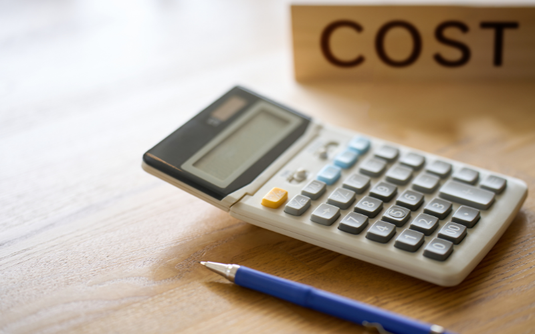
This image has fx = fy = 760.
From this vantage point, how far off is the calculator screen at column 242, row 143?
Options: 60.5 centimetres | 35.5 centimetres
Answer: 35.5 centimetres
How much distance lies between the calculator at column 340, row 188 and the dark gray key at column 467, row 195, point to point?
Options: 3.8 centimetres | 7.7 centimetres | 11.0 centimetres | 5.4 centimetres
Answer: 5.4 centimetres
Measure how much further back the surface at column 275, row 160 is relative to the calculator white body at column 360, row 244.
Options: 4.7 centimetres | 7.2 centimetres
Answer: 4.7 centimetres
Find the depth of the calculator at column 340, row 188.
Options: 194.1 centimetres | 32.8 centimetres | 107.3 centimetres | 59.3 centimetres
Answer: 32.8 centimetres
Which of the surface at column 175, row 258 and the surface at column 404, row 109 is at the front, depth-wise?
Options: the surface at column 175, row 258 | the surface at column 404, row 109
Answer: the surface at column 175, row 258
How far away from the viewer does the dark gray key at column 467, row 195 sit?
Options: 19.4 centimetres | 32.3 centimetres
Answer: 32.3 centimetres
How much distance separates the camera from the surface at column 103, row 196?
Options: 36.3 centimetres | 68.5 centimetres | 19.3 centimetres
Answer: 36.3 centimetres
